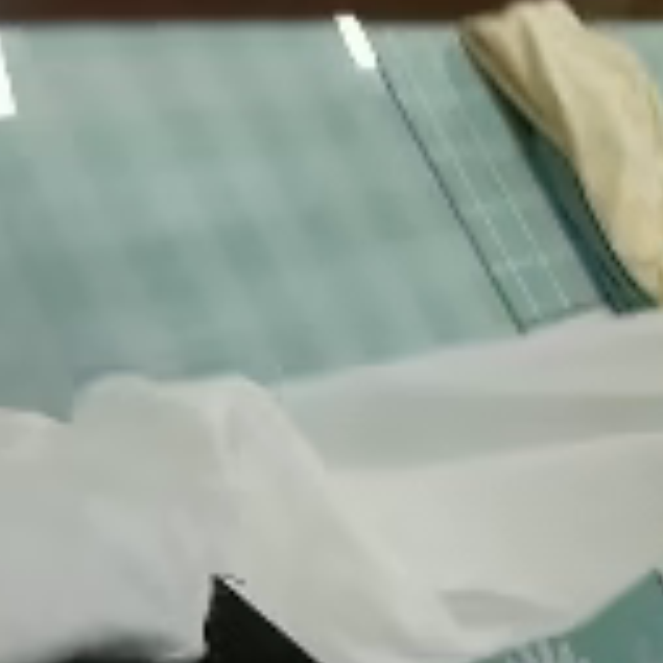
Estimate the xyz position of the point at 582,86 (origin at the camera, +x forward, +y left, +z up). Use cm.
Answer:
(110.9, -21.0, 20.7)

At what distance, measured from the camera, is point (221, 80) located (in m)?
0.823

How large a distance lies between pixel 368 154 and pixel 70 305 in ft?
1.062

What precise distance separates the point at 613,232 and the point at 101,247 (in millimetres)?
548

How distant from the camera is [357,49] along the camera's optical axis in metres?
0.964

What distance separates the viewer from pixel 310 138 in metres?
0.864

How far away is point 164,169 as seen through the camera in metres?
0.747

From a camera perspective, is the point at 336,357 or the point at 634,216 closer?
the point at 336,357

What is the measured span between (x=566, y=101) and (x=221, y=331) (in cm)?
48.9

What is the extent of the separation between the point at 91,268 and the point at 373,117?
32.7cm

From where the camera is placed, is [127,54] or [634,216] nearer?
[127,54]

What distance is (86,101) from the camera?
727mm

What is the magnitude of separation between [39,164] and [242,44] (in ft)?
0.742

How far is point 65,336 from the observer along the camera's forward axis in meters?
0.632

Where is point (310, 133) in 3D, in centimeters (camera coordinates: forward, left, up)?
(86.6, 1.5, 13.4)

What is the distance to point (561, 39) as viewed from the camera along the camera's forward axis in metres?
1.126

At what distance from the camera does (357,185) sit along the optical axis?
879 mm

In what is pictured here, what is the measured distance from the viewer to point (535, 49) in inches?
43.06

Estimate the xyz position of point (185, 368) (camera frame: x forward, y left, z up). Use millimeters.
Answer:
(683, 80, -20)

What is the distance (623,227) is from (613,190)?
0.106 feet
